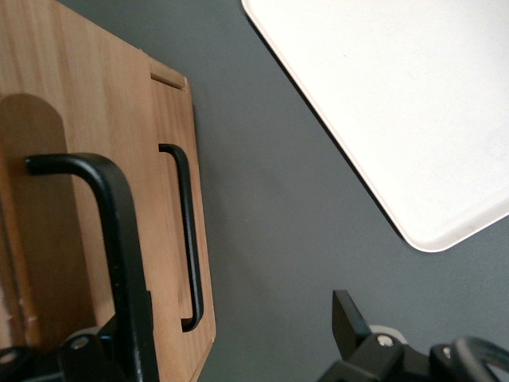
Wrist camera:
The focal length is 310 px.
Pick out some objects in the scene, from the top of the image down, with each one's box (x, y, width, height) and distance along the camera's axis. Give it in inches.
- white tray: [243, 0, 266, 252]; 13.3 in
- wooden cabinet: [0, 0, 216, 381]; 6.0 in

